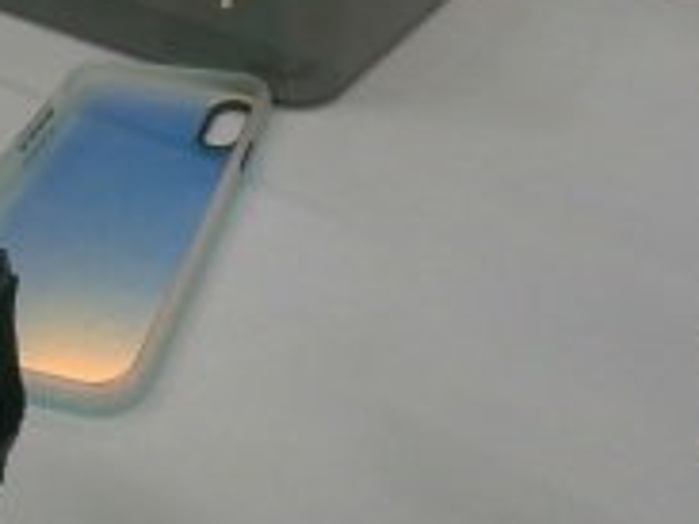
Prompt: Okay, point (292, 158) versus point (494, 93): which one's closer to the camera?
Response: Point (292, 158)

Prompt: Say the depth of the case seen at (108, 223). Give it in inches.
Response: 9.7 in

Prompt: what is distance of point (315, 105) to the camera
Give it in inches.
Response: 11.9 in

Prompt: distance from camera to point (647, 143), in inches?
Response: 11.9 in

